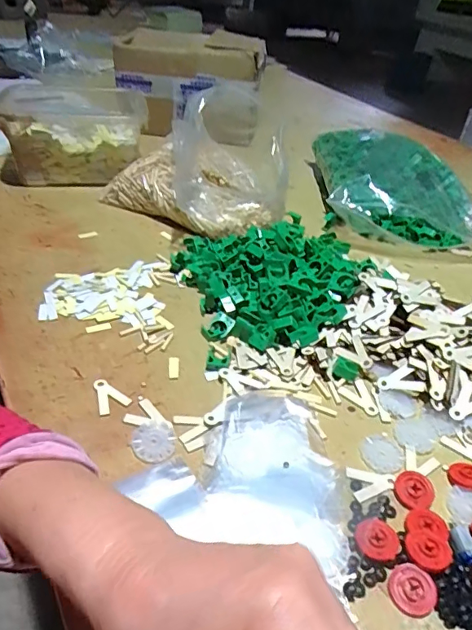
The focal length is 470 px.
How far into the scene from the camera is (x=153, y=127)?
3.202 ft

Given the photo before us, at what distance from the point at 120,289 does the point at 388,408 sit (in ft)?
1.111

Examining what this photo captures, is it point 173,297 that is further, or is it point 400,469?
point 173,297

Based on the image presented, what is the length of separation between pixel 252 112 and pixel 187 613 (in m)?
1.000

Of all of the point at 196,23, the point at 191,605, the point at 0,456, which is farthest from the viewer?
the point at 196,23

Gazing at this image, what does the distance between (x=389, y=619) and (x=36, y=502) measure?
0.259 m

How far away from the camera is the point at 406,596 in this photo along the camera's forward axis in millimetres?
337

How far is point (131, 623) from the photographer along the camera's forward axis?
0.558 ft

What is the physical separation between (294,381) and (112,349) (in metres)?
0.199

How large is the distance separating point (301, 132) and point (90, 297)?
786 mm

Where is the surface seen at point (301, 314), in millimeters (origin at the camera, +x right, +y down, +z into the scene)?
(74, -1, 541)

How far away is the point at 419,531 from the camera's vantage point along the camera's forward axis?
0.371 meters

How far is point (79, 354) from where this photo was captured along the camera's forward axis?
0.499m

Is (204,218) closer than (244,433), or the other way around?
(244,433)

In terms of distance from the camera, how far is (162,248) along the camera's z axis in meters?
0.686

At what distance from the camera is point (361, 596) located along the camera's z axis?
34.0 centimetres

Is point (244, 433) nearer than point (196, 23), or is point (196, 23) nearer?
point (244, 433)

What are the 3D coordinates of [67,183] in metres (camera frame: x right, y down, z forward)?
(-0.283, -0.220, 0.788)

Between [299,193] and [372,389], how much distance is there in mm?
501

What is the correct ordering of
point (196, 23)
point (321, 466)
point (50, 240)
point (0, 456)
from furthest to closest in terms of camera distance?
point (196, 23)
point (50, 240)
point (321, 466)
point (0, 456)

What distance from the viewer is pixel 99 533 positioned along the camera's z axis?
207 millimetres

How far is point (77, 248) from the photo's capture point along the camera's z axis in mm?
652

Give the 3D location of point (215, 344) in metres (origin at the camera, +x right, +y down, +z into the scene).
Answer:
(-0.023, 0.033, 0.527)
